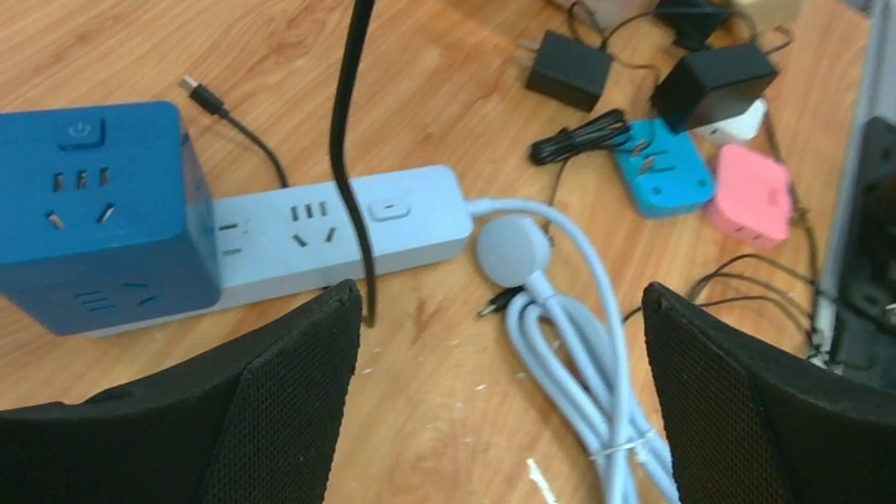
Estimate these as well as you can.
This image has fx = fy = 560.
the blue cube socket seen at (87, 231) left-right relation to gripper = left
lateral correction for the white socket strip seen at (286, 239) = left
